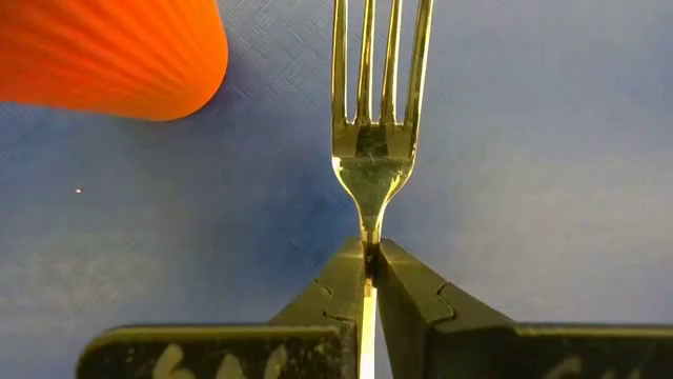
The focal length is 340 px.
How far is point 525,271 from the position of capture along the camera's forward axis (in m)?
0.183

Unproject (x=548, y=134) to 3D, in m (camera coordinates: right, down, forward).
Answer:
(0.113, -0.032, 0.182)

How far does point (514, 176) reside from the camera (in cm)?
18.1

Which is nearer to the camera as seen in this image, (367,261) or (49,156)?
(367,261)

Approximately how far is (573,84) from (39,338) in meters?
0.297

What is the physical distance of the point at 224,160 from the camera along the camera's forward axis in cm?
16.3

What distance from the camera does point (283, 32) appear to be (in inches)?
6.44

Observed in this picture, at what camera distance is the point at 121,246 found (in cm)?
15.9

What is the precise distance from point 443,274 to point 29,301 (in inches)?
7.85

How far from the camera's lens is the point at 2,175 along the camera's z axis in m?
0.153

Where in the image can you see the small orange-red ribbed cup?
(116,53)

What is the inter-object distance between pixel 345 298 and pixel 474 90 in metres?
0.150

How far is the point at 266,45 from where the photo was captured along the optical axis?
0.534 ft

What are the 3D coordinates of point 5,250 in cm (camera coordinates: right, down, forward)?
(-15.4, 2.6, 15.6)

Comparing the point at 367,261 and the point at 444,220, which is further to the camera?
the point at 444,220

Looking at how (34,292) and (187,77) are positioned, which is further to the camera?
(34,292)

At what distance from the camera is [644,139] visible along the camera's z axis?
189mm

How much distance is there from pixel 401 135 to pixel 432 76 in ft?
0.265
